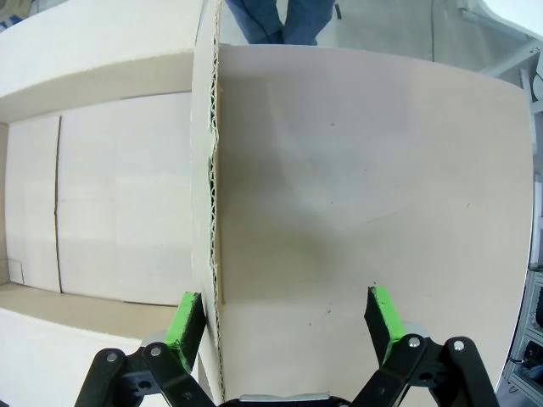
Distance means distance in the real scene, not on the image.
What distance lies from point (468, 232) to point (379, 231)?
0.120m

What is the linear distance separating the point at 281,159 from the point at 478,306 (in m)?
0.313

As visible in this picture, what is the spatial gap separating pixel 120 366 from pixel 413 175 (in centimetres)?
32.9

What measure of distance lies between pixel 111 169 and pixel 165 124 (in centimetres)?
8.4

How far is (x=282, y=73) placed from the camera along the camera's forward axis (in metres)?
0.322

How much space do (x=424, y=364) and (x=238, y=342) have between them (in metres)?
0.282

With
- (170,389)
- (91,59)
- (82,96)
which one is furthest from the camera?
(82,96)

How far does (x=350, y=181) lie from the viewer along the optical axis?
32.4 centimetres

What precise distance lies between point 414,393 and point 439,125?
0.338 metres

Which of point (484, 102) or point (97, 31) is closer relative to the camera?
point (97, 31)

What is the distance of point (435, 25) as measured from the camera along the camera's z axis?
113.7 centimetres

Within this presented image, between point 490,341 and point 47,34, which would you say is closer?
point 47,34

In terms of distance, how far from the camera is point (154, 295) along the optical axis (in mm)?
326

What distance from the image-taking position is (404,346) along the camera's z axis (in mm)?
90

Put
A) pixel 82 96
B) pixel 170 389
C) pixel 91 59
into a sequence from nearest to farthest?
pixel 170 389
pixel 91 59
pixel 82 96

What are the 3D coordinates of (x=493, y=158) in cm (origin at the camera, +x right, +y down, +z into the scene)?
(27.7, -6.5, 32.0)

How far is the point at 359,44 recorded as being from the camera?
114.9cm

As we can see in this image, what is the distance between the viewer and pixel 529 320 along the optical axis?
3.776 ft

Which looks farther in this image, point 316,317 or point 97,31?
point 316,317

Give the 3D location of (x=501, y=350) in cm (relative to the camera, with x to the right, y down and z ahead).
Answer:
(32.4, 20.2, 32.5)

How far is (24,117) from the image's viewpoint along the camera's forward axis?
31.6 cm

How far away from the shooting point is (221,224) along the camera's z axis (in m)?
0.328

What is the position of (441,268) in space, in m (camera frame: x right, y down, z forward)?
(0.196, 0.069, 0.324)
